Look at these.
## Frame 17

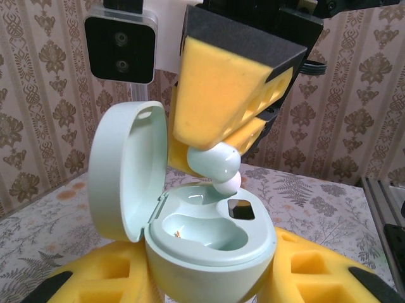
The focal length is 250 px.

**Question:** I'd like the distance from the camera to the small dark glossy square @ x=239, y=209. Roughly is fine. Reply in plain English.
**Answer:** Roughly 0.09 m.

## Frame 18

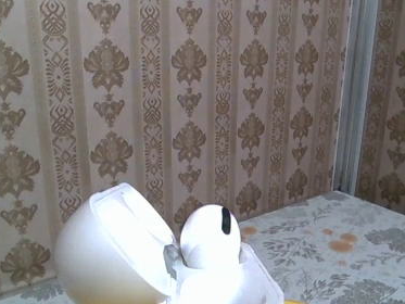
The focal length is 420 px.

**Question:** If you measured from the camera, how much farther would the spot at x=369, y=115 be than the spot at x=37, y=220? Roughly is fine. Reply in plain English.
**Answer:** Close to 0.32 m.

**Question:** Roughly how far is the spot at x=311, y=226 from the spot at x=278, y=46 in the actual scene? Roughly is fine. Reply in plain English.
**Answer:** Just about 0.34 m.

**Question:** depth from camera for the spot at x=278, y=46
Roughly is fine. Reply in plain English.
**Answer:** Close to 0.80 m.

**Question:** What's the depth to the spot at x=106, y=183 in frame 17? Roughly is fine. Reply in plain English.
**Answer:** I'd say 0.05 m.

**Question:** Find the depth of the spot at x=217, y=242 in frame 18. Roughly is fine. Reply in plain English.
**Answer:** It's 0.08 m away.

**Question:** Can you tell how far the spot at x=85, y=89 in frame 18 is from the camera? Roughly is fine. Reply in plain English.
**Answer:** 0.61 m or so.

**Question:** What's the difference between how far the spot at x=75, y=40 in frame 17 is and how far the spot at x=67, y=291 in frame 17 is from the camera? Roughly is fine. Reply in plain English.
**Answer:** 0.56 m, approximately.

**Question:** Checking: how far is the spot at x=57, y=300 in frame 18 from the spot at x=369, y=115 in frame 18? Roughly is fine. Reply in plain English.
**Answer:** My estimate is 0.73 m.

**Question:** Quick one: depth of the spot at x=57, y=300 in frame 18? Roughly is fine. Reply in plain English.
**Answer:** It's roughly 0.56 m from the lens.

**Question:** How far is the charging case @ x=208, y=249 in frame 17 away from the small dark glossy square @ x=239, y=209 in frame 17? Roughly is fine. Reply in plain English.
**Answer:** Roughly 0.03 m.

